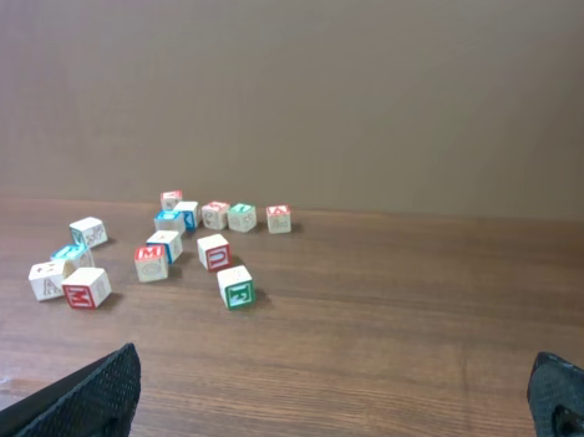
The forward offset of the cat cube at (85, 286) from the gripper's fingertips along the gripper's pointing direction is twenty-seven centimetres.
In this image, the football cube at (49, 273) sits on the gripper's left.
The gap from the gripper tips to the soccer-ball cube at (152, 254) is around forty-two centimetres.
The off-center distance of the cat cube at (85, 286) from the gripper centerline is twenty-five centimetres to the left.
